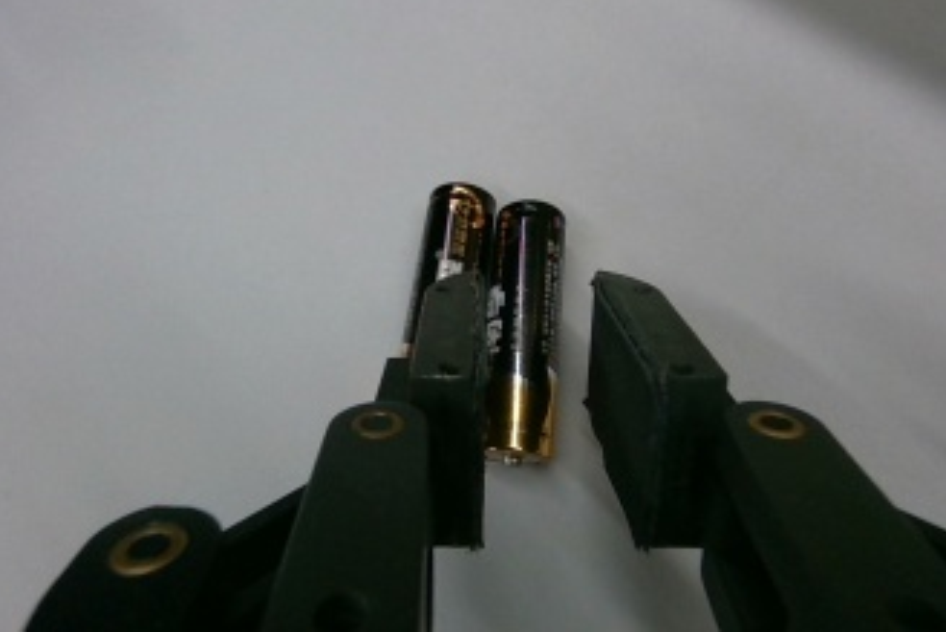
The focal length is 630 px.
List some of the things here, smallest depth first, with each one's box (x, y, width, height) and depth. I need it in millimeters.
- black gold battery: [485, 199, 80, 266], 120 mm
- black gold battery: [401, 182, 95, 176], 122 mm

